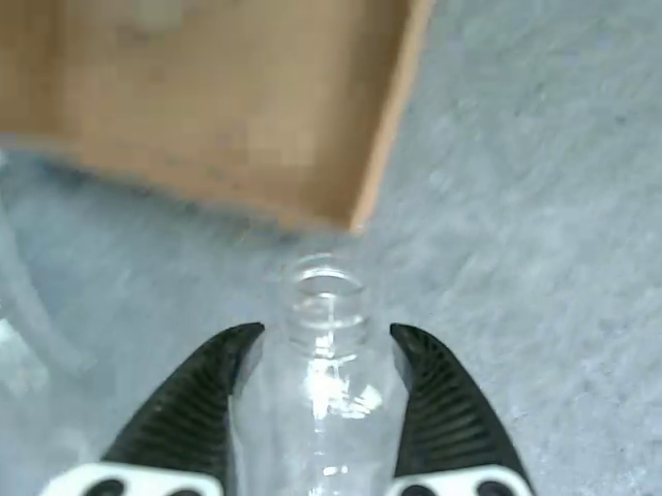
Prompt: how far away is the cardboard box at pixel (385, 135) from the camera in this shot
Use a full sentence.
Response: The camera sees the cardboard box at pixel (385, 135) at a depth of 17.9 cm.

Prompt: In this picture, how far from the camera is the point at (321, 254)? Use a full sentence.
Response: The point at (321, 254) lies at roughly 23.3 cm from the camera.

Prompt: Give me the depth of the point at (623, 241). Use a full sentence.
Response: The point at (623, 241) lies at roughly 23.3 cm from the camera.

Prompt: Report the depth value at the point at (364, 122). Use a full sentence.
Response: The point at (364, 122) sits 21.6 cm from the camera.

Prompt: From the viewpoint of this shot, is the point at (613, 394) under 60 cm away? True or false?
Response: True.

Prompt: please estimate depth for the point at (480, 88)
Use a full sentence.
Response: The point at (480, 88) sits 21.6 cm from the camera.

Prompt: If you stretched a string from the point at (517, 64) straight to the cardboard box at pixel (385, 135), how long would it be? Use a full sentence.
Response: Going straight from the point at (517, 64) to the cardboard box at pixel (385, 135) covers 8.3 cm.

Prompt: what is distance of the point at (517, 64) to the camera
Use a full sentence.
Response: From where the picture was taken, the point at (517, 64) is about 21.4 cm away.

